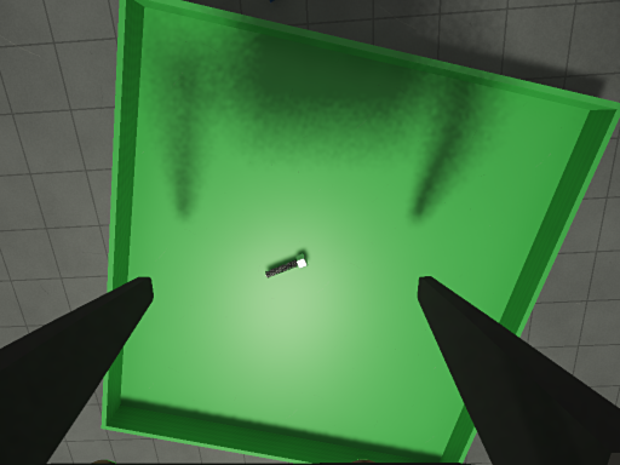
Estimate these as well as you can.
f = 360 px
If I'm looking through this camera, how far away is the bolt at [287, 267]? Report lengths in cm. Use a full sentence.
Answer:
From the lens, the bolt at [287, 267] is about 18.2 centimetres away.
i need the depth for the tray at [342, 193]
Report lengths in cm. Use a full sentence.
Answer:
The distance from the camera to the tray at [342, 193] is 17.5 centimetres.
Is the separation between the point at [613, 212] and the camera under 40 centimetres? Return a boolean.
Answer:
True
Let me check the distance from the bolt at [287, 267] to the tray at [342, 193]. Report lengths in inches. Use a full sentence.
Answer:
The direct distance between the bolt at [287, 267] and the tray at [342, 193] works out to 1.8 inches.
